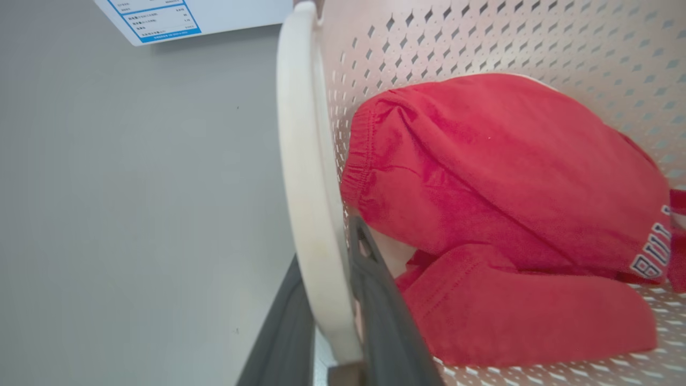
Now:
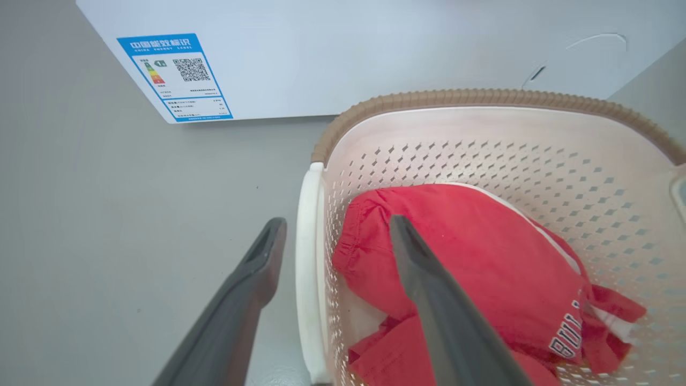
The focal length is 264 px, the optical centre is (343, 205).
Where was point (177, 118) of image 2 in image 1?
[141, 38]
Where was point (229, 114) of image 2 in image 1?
[196, 28]
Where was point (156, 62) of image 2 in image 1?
out of view
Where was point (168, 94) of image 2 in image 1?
[126, 6]
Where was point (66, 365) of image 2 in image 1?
[76, 296]
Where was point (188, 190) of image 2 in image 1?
[167, 116]
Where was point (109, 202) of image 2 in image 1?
[87, 139]
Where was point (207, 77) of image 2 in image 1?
out of view
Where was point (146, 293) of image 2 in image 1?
[143, 221]
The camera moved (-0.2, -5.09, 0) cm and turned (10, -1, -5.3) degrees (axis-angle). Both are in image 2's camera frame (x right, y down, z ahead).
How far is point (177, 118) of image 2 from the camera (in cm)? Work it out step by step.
Same point in image 1: (141, 38)
Lens distortion: too large to triangulate
Depth ≈ 33.3 cm
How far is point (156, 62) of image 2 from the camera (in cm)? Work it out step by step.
Same point in image 1: out of view, so can't triangulate
Depth ≈ 25.5 cm
